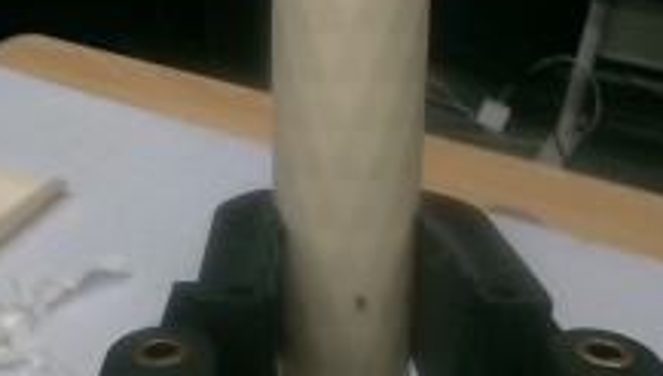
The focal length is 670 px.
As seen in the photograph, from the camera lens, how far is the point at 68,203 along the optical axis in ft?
1.387

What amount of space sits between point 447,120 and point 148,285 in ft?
5.364

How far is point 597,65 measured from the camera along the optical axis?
5.383 ft

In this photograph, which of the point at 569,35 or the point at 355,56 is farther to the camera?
the point at 569,35

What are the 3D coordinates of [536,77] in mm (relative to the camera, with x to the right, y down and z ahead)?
(518, -278, 1750)

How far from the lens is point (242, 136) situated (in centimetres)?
51.9

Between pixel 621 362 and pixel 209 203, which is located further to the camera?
pixel 209 203

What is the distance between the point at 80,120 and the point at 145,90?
0.282 feet

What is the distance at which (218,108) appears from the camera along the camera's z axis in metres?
0.556

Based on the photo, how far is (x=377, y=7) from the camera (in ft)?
0.286

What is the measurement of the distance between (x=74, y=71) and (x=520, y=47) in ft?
4.476

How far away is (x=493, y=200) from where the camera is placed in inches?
17.98

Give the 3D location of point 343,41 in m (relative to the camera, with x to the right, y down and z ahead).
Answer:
(0.001, -0.019, 0.087)

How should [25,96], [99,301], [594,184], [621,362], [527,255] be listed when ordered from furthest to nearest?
[25,96]
[594,184]
[527,255]
[99,301]
[621,362]

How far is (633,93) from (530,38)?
15.05 inches

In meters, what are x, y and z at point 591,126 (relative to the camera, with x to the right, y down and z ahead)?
(0.681, -0.159, 1.811)

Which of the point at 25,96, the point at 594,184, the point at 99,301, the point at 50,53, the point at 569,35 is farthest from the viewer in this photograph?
the point at 569,35

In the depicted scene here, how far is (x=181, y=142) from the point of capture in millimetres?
485

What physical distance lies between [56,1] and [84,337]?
107.1cm

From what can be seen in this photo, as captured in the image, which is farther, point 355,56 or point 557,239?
point 557,239

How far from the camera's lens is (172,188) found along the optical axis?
1.437 ft

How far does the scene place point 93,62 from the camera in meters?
0.628

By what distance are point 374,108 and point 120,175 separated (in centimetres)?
39.0
